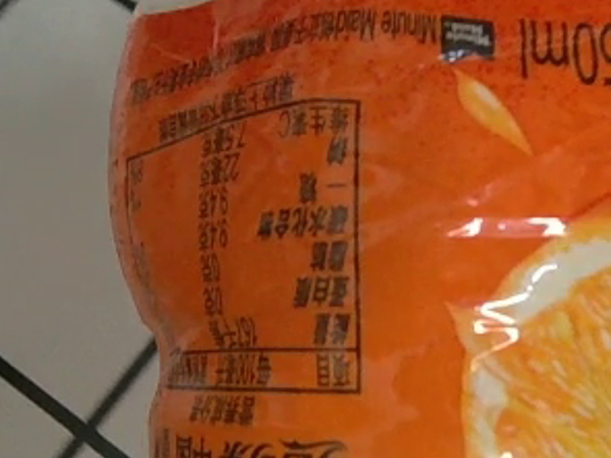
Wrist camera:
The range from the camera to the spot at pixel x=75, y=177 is 229 millimetres.
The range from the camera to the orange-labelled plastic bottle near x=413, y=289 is 56 millimetres.
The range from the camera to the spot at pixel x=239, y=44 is 67 millimetres.
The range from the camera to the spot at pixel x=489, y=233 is 57 millimetres.
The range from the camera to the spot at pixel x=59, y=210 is 227 millimetres.
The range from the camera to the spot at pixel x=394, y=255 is 57 millimetres.
